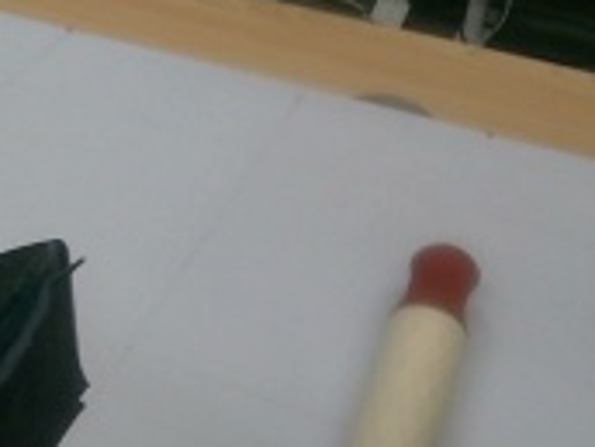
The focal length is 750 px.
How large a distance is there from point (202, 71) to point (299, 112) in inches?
2.04

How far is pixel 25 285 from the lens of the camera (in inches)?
3.26

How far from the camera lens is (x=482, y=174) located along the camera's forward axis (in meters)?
0.29

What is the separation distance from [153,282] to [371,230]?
78 mm

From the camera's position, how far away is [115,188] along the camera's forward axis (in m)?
0.28

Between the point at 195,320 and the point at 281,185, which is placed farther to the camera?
the point at 281,185

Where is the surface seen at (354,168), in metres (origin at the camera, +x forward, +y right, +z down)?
(0.291, 0.022, -0.021)

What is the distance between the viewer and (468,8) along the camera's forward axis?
60.40 inches

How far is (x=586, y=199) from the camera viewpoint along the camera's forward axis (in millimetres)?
282

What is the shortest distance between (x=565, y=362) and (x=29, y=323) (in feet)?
0.61

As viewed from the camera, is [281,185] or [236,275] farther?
[281,185]

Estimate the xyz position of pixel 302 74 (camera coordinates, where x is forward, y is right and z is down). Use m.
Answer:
(0.368, 0.002, -0.071)

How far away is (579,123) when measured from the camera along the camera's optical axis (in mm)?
349

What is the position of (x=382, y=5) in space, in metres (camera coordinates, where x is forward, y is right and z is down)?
(1.666, 0.184, -0.473)

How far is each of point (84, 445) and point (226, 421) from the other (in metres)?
0.04

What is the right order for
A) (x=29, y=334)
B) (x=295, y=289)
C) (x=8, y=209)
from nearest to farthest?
(x=29, y=334)
(x=295, y=289)
(x=8, y=209)

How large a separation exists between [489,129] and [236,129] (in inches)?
4.56

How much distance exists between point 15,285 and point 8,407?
0.046ft

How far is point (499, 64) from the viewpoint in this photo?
38.3 cm

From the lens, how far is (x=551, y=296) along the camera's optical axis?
0.812 feet

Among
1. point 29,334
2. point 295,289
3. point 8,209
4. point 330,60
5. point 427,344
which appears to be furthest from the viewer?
point 330,60

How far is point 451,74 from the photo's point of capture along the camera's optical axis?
37.3 cm

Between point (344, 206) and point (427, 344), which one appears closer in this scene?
point (427, 344)
